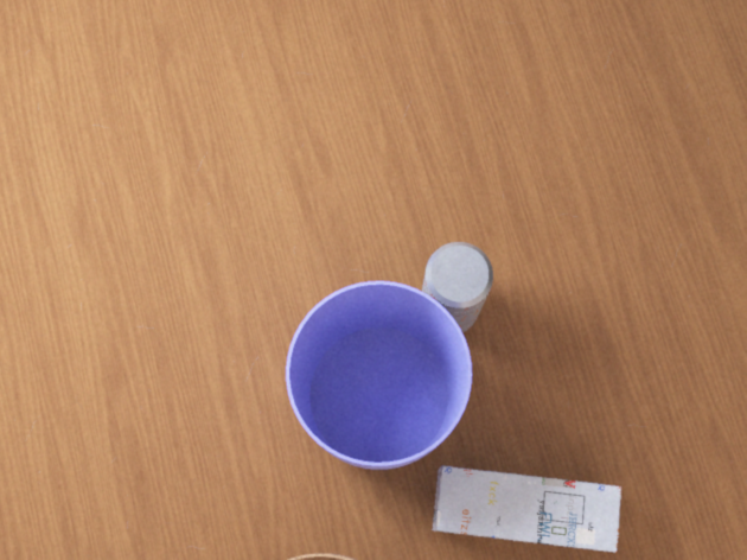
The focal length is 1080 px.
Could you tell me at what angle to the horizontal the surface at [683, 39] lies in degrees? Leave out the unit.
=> 0
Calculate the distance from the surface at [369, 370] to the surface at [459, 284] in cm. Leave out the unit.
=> 15.6
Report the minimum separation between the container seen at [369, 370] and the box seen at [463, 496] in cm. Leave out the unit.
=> 1.5
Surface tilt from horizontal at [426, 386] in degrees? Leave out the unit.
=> 0
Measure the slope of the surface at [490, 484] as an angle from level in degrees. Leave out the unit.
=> 0
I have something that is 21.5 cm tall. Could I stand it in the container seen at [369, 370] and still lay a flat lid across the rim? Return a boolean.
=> false
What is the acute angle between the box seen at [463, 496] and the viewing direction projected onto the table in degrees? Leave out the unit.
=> 82
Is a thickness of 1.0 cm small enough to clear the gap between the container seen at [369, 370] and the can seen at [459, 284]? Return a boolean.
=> false
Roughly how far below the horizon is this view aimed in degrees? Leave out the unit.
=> 77
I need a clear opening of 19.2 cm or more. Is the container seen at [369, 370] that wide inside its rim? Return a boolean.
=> false
